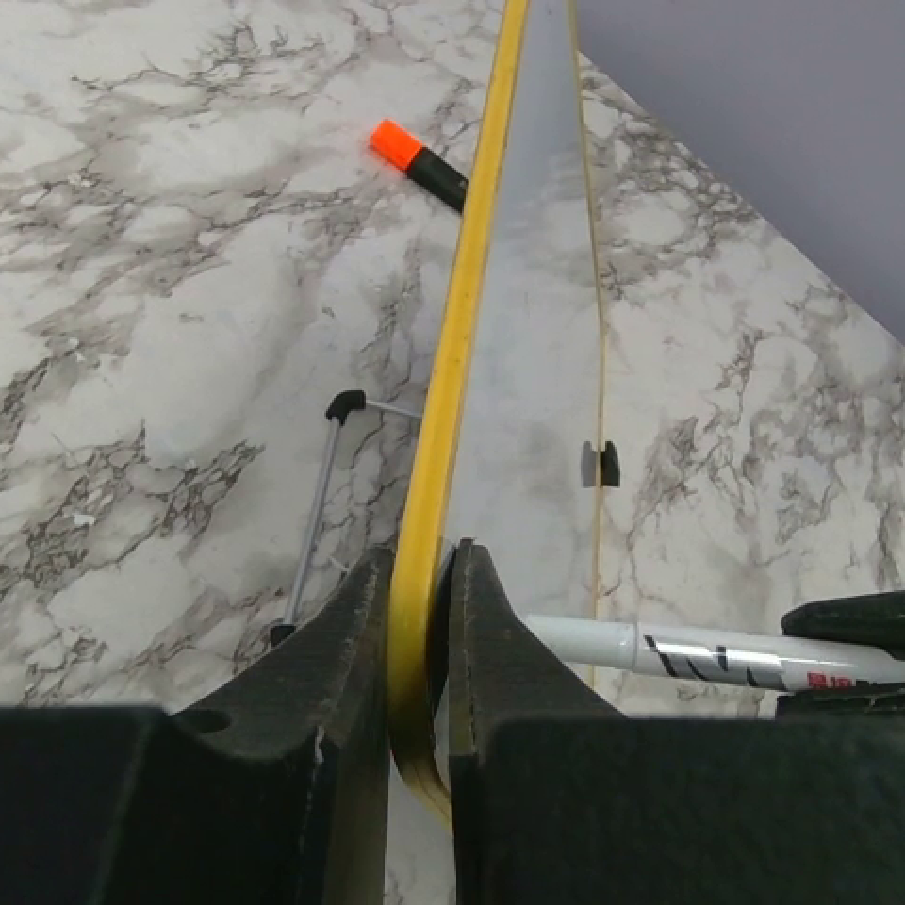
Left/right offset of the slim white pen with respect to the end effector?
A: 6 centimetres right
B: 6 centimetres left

A

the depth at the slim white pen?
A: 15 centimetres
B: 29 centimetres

A

